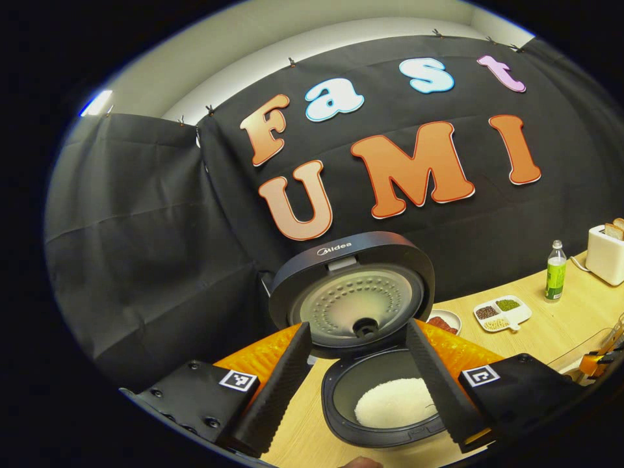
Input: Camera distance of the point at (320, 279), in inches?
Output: 9.1 in or so.
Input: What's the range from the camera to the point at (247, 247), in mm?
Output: Somewhere near 979 mm.
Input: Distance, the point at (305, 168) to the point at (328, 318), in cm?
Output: About 63.3 cm apart.
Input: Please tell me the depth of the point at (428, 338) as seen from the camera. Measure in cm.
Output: It's roughly 9.7 cm from the lens.
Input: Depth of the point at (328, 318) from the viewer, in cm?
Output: The camera is 29.7 cm from the point at (328, 318).
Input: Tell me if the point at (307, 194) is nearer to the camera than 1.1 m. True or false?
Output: true
